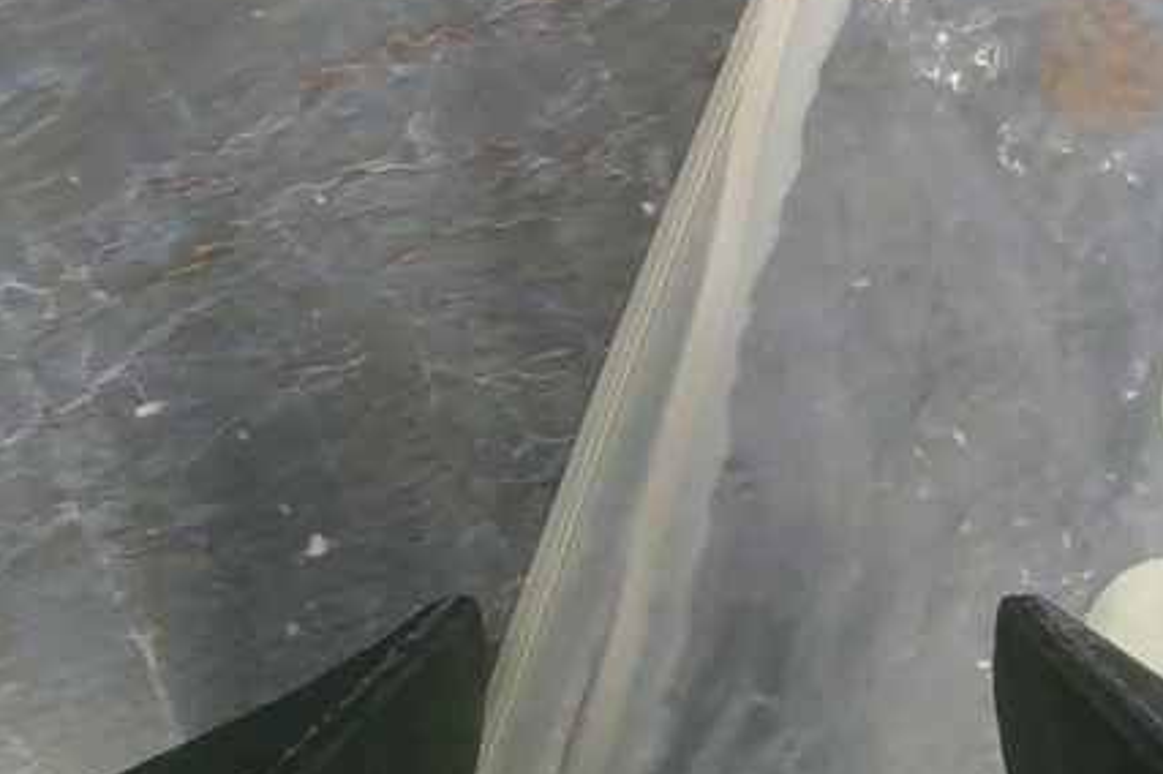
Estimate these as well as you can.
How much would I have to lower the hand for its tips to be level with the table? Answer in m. ~0.016 m.
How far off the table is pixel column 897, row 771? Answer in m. ~0.000 m.
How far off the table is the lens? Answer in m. ~0.158 m.
